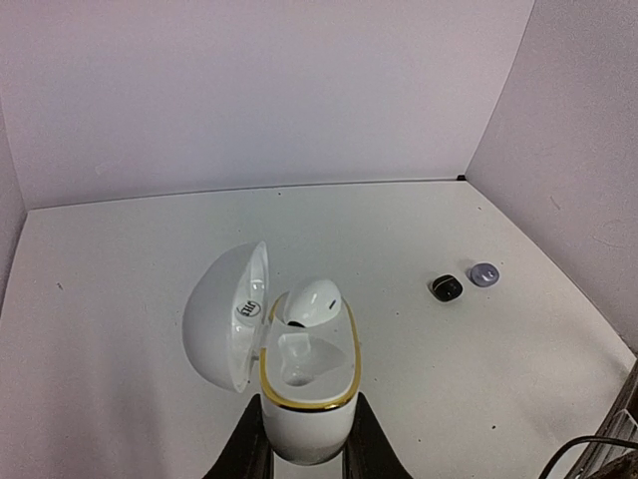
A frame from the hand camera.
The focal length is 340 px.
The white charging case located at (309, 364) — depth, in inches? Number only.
2.8

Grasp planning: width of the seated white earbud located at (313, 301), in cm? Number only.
1.5

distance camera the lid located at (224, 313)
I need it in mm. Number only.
79

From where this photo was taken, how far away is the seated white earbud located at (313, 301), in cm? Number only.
8.6

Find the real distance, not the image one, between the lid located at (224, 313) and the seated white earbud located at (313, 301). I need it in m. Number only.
0.023

